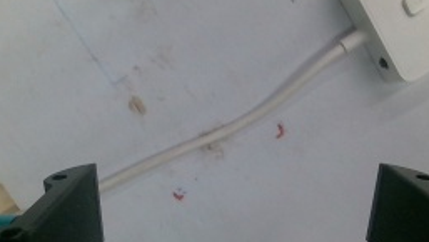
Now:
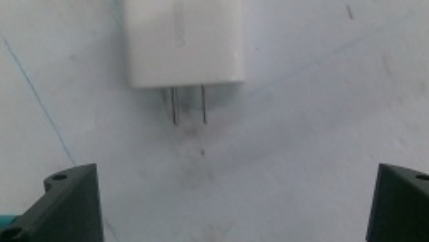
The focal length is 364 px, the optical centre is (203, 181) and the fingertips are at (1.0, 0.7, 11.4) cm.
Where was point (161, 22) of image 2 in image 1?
out of view
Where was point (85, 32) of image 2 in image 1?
out of view
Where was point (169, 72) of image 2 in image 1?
out of view
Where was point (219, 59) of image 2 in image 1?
out of view
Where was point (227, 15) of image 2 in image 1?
out of view
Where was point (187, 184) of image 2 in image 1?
[141, 20]
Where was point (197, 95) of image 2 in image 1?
out of view
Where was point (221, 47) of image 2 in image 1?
out of view
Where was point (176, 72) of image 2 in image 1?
out of view
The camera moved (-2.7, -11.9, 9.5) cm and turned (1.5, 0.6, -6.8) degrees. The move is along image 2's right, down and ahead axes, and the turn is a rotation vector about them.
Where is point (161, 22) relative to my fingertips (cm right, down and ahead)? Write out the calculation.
Same point in image 1: out of view, so can't triangulate
Estimated depth ≈ 12.9 cm
Right of the camera = (x - centre x) · depth / focal length = (161 - 203) · 12.9 / 364 = -1.5 cm
Down from the camera = (y - centre y) · depth / focal length = (22 - 181) · 12.9 / 364 = -5.6 cm
Offset = (right, down, depth) - fingertips = (-1.5, -5.6, 12.9) - (1.0, 0.7, 11.4) = (-2.5, -6.3, 1.5) cm
Would closing now pinch that exact spot? no
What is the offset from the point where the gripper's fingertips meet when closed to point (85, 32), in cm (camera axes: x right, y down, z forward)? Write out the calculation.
Same point in image 1: out of view, so can't triangulate
Estimated depth ≈ 16.3 cm
Right of the camera = (x - centre x) · depth / focal length = (85 - 203) · 16.3 / 364 = -5.3 cm
Down from the camera = (y - centre y) · depth / focal length = (32 - 181) · 16.3 / 364 = -6.7 cm
Offset = (right, down, depth) - fingertips = (-5.3, -6.7, 16.3) - (1.0, 0.7, 11.4) = (-6.3, -7.4, 4.9) cm
Would closing now pinch that exact spot? no
